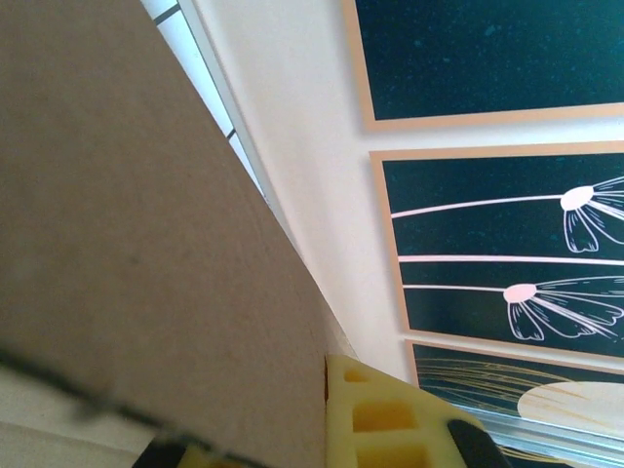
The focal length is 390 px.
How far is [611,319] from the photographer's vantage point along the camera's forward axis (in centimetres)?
42.9

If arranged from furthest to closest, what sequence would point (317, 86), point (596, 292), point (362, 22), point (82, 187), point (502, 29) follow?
point (596, 292), point (317, 86), point (362, 22), point (502, 29), point (82, 187)

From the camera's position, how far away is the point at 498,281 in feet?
1.44

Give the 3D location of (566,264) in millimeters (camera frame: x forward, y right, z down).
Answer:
(390, 262, 29)

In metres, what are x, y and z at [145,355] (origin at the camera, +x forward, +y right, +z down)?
(0.047, -0.020, 0.015)

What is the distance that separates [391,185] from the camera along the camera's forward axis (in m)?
0.38

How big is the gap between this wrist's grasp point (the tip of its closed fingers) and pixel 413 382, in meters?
0.68

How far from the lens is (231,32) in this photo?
12.11 inches

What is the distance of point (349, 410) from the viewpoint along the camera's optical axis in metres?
0.07

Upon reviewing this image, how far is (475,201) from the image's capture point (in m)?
0.37

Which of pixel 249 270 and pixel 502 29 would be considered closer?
pixel 249 270

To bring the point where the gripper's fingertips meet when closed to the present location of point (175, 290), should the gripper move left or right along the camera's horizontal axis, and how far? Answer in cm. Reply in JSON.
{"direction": "left", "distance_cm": 2.1}

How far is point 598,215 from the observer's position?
338mm

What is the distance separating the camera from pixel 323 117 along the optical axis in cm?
34.6

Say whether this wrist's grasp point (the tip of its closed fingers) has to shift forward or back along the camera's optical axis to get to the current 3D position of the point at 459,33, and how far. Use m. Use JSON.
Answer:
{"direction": "forward", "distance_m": 0.173}

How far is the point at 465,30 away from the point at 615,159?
15.8 centimetres

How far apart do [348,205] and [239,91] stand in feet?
0.53

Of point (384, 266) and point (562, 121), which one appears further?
point (384, 266)

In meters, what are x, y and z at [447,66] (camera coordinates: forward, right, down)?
(0.286, 0.102, -0.126)

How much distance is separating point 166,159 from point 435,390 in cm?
75.0

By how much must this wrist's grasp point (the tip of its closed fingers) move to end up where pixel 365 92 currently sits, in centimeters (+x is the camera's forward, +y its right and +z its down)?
(22.5, 4.4, -15.3)

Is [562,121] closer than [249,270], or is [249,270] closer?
[249,270]

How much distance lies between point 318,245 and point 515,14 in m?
0.30

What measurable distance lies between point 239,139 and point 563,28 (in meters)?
0.25

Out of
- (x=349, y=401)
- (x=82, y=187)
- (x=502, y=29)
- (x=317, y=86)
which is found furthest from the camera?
(x=317, y=86)

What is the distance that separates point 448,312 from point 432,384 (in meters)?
0.24

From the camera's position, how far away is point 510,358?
0.55 meters
